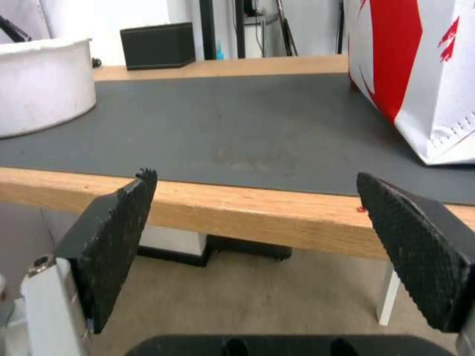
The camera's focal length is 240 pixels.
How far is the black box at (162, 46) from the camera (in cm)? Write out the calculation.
Actual size ≈ 22.4 cm
Edge pixels: (123, 51), (193, 43)
Size in the image = sqrt((193 - 123)^2 + (51 - 43)^2) = 70 px
Distance = focal length * actual size / size in the image = 240 * 22.4 / 70 = 76.8 cm
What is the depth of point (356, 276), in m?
1.17
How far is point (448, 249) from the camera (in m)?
0.07
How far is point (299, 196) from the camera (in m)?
0.22
